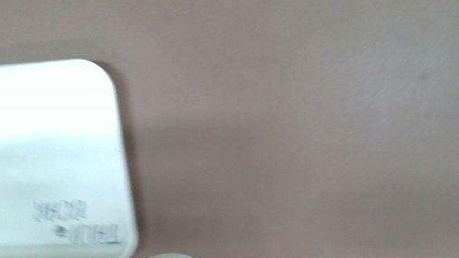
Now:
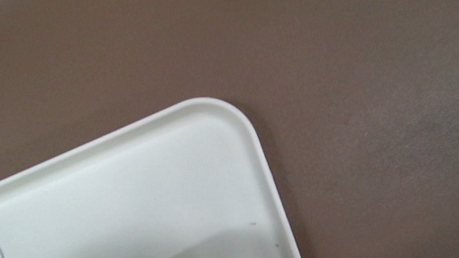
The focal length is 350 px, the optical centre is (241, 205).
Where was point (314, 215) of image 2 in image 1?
[142, 139]
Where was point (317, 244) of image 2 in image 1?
[141, 154]
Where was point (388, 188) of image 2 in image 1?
[180, 135]
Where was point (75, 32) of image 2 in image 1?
out of view
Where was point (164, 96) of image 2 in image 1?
[74, 47]
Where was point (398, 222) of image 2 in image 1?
[181, 154]
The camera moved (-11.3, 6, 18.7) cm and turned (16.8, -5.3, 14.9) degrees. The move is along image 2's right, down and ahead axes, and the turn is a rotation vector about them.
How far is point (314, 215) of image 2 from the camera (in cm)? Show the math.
Same point in image 1: (142, 139)
Lens distortion: small
Without the rotation = (142, 139) rotated by (-16.8, 5.3, -14.9) degrees = (176, 265)
Parallax in x = 176 - 314 = -138 px
Pixels from centre = 176 - 241 = -65 px
Depth = (focal length * move right - pixels from centre * move ahead) / parallax = (350 * (-11.3) - (-65) * 18.7) / (-138) = (-3955 - (-1215.5)) / (-138) = -2739.5 / (-138) = 19.9 cm
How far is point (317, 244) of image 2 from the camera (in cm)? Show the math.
Same point in image 1: (141, 154)
Lens distortion: small
Without the rotation = (141, 154) rotated by (-16.8, 5.3, -14.9) degrees = (178, 279)
Parallax in x = 178 - 317 = -139 px
Pixels from centre = 178 - 241 = -63 px
Depth = (focal length * move right - pixels from centre * move ahead) / parallax = (350 * (-11.3) - (-63) * 18.7) / (-139) = (-3955 - (-1178.1)) / (-139) = -2776.9 / (-139) = 20.0 cm
